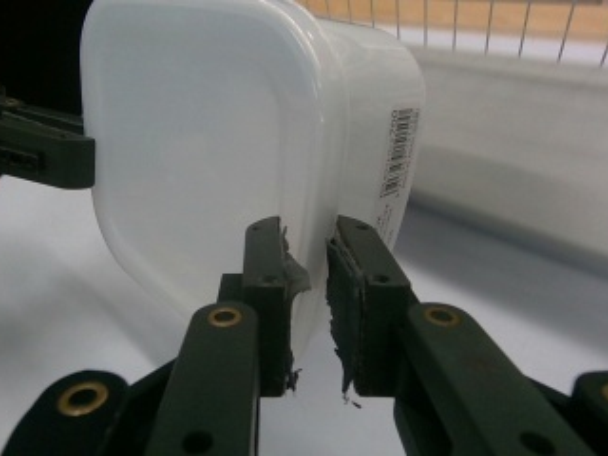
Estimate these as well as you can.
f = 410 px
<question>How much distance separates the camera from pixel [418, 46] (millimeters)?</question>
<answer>About 366 millimeters from the camera.</answer>
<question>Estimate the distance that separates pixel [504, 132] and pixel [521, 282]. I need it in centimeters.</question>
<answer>It comes to 10.5 centimeters.</answer>
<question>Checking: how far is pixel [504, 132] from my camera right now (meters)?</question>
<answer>About 0.280 meters.</answer>
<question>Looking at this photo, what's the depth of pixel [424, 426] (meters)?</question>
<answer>The depth is 0.068 meters.</answer>
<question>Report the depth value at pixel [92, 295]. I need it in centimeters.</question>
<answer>Roughly 29.3 centimeters.</answer>
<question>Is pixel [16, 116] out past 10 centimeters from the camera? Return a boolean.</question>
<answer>True</answer>
